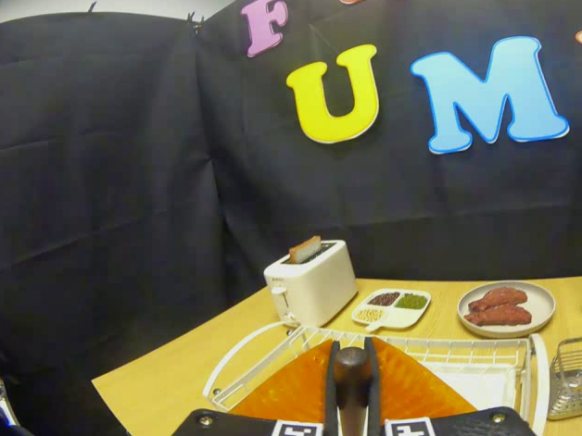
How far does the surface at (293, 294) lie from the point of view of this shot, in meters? 0.597 m
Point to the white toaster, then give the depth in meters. (311, 283), 0.598 m
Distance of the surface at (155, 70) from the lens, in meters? 0.980 m
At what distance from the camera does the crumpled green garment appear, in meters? Not in the image
